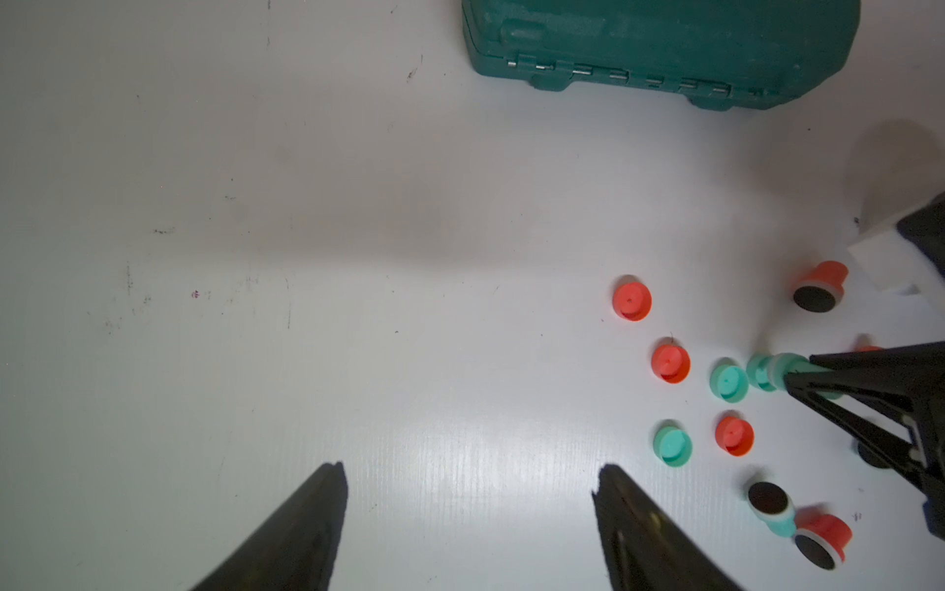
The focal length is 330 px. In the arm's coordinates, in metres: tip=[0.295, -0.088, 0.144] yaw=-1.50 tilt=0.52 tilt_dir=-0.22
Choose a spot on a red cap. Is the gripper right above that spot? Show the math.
Red cap: at (631, 296)
Going straight down, the gripper lands at: (440, 377)
Offset right in the picture ≈ 0.139 m
Offset up in the picture ≈ 0.052 m
Picture right, in the arm's axes = (cos(yaw), sin(yaw)) = (cos(-1.50), sin(-1.50)) = (0.071, -0.997)
Picture up, in the arm's axes = (-sin(yaw), cos(yaw)) = (0.997, 0.071)
Move = offset right * picture right + offset up * picture up = 0.139 * (0.071, -0.997) + 0.052 * (0.997, 0.071) = (0.062, -0.135) m
New position = tip + move = (0.295, -0.088) + (0.062, -0.135) = (0.357, -0.223) m
Length of the move = sqrt(0.062^2 + (-0.135)^2) = 0.149 m
Lined up (within 0.02 m)? 0.149 >= 0.02, so no
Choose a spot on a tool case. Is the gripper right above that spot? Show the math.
Tool case: at (723, 52)
Going straight down, the gripper lands at: (440, 377)
Offset right in the picture ≈ 0.165 m
Offset up in the picture ≈ 0.189 m
Picture right, in the arm's axes = (cos(yaw), sin(yaw)) = (cos(-1.50), sin(-1.50)) = (0.071, -0.997)
Picture up, in the arm's axes = (-sin(yaw), cos(yaw)) = (0.997, 0.071)
Move = offset right * picture right + offset up * picture up = 0.165 * (0.071, -0.997) + 0.189 * (0.997, 0.071) = (0.200, -0.151) m
New position = tip + move = (0.295, -0.088) + (0.200, -0.151) = (0.495, -0.239) m
Length of the move = sqrt(0.200^2 + (-0.151)^2) = 0.251 m
Lined up (within 0.02 m)? 0.251 >= 0.02, so no
